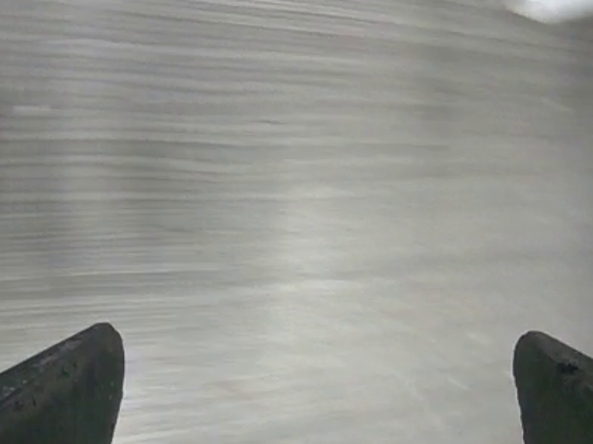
Taking depth into account, what's the distance between point (571, 258) and point (9, 132), in cm? Format: JSON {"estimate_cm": 25.4}
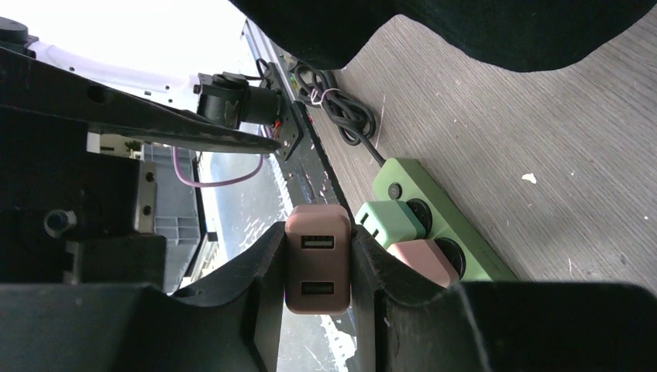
Taking depth into account, what's the distance between point (564, 201) and point (101, 277), in cm? Format: JSON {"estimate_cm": 28.0}
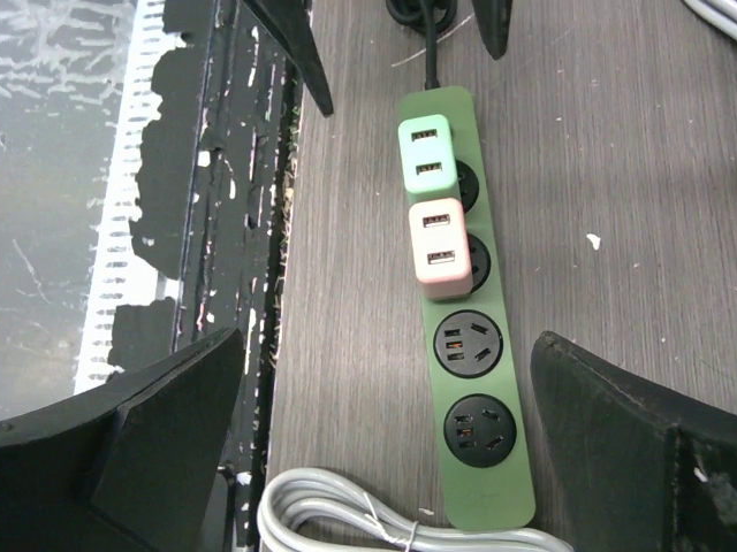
Taking depth into account, what's the distance between point (724, 79) and point (308, 60), in cm? Format: JSON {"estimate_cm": 25.9}
